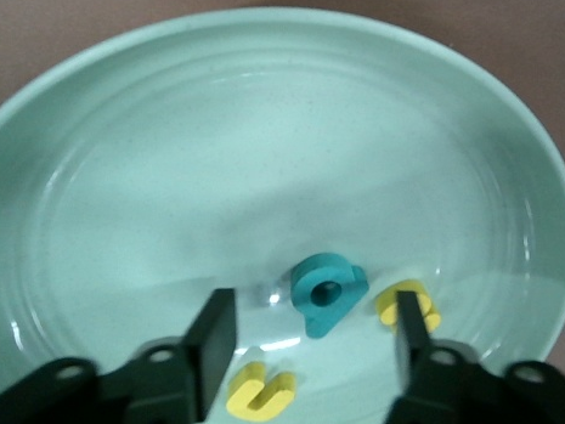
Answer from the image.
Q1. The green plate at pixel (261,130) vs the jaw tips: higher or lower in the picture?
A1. higher

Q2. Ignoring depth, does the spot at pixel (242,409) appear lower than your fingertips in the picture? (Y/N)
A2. Y

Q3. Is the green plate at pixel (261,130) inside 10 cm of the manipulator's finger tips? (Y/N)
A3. Y

